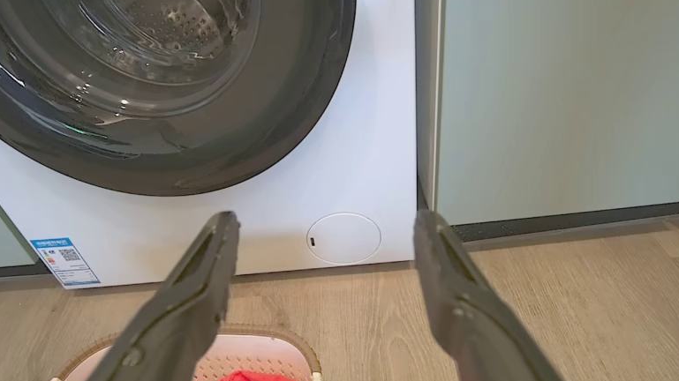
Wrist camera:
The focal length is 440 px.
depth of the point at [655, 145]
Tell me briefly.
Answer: The camera is separated from the point at [655, 145] by 60.8cm.
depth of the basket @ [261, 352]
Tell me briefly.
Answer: The camera is separated from the basket @ [261, 352] by 49.9cm.
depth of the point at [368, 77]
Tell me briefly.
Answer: The camera is separated from the point at [368, 77] by 50.1cm.
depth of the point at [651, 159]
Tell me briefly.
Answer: The camera is separated from the point at [651, 159] by 62.3cm.
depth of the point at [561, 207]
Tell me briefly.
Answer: The camera is separated from the point at [561, 207] by 67.1cm.
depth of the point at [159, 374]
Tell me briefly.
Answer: The camera is separated from the point at [159, 374] by 7.2cm.
